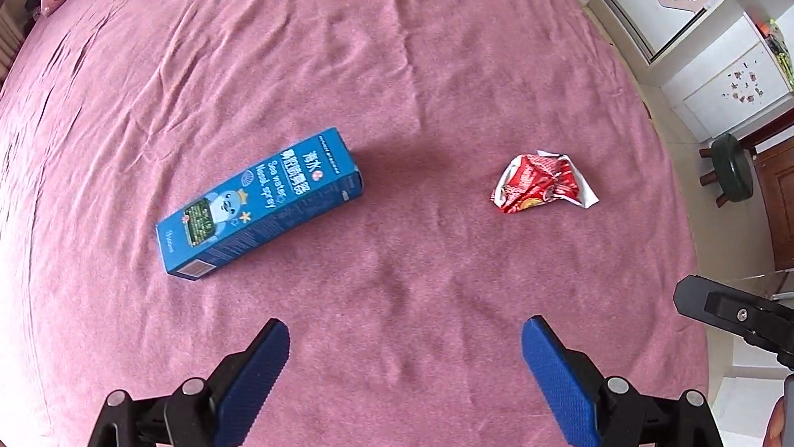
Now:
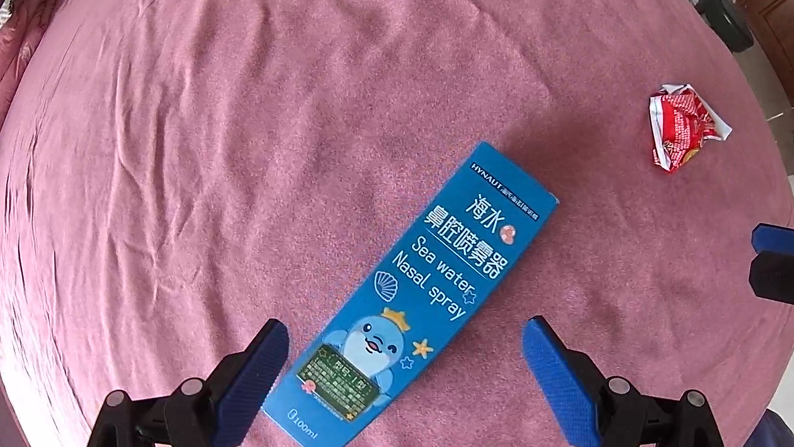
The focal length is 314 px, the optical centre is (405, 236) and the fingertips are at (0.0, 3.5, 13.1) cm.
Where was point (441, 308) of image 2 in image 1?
[264, 199]
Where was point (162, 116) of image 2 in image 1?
[197, 57]
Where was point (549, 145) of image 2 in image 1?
[400, 157]
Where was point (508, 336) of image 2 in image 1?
[312, 263]
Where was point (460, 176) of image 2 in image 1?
[311, 139]
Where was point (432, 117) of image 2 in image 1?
[335, 118]
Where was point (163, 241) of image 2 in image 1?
[159, 129]
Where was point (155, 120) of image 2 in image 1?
[193, 57]
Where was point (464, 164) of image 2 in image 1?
[316, 135]
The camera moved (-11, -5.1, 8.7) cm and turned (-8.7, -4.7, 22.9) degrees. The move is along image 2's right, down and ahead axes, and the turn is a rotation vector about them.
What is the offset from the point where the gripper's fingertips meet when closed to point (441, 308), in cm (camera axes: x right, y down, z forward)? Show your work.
Match in image 1: (264, 199)
Lens distortion: too large to triangulate
Depth ~ 13.1 cm
Right of the camera = (x - centre x) * depth / focal length = (441 - 405) * 13.1 / 314 = 1.5 cm
Down from the camera = (y - centre y) * depth / focal length = (308 - 236) * 13.1 / 314 = 3.0 cm
From the fingertips = (right, down, depth) - fingertips = (1.5, 3.0, 13.1) - (0.0, 3.5, 13.1) = (1.5, -0.5, 0.0) cm
Is that point where the fingertips would close? yes
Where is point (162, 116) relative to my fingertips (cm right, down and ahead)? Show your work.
Match in image 1: (197, 57)
Lens distortion: too large to triangulate
Depth ~ 19.2 cm
Right of the camera ~ -20.7 cm
Down from the camera ~ -10.2 cm
From the fingertips = (right, down, depth) - fingertips = (-20.7, -10.2, 19.2) - (0.0, 3.5, 13.1) = (-20.7, -13.7, 6.1) cm
Is that point where the fingertips would close? no
